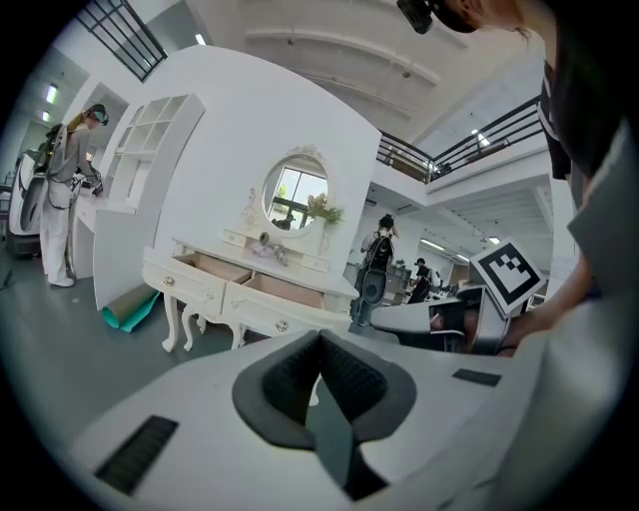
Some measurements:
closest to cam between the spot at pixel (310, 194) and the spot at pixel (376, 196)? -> the spot at pixel (310, 194)
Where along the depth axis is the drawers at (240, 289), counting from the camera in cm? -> 41.7 centimeters
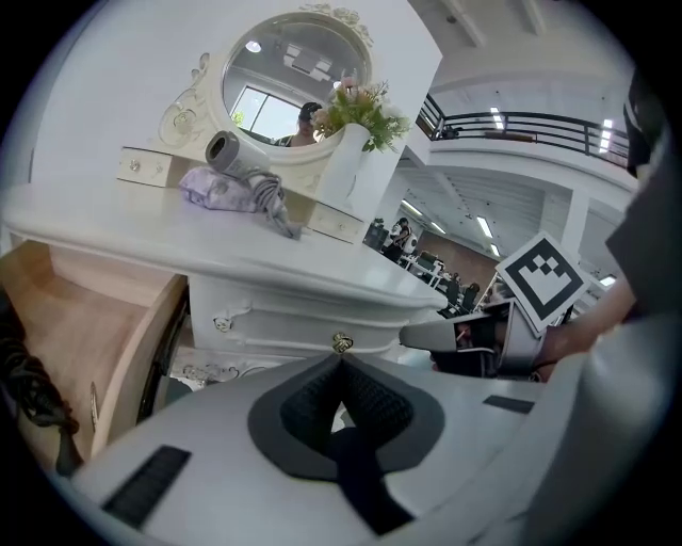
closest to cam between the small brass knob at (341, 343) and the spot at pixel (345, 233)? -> the small brass knob at (341, 343)
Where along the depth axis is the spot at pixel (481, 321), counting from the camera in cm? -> 11.0 centimeters
